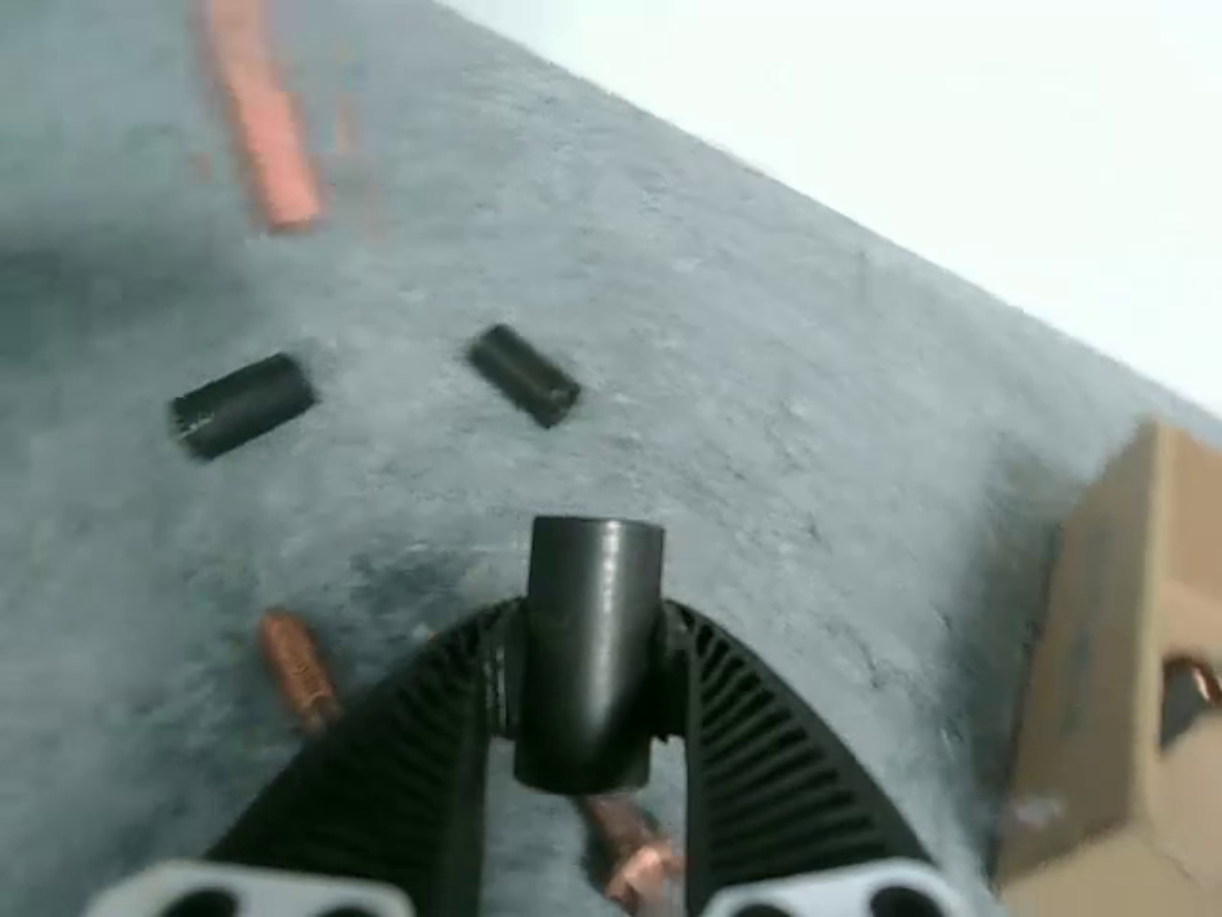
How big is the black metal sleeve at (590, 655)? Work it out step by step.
Physical span: about 3.7 cm
Endpoints: (581, 793), (599, 520)
Apparent span = sqrt((599 - 581)^2 + (793 - 520)^2) = 274 px
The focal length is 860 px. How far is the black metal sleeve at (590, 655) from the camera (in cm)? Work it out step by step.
Depth = focal length * physical span / apparent span = 860 * 3.7 / 274 = 11.6 cm
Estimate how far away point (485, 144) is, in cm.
38.3
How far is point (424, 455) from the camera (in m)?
0.247
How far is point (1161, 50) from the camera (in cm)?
34.4
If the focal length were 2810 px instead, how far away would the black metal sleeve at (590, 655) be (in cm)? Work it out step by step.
Depth = focal length * physical span / apparent span = 2810 * 3.7 / 274 = 37.9 cm
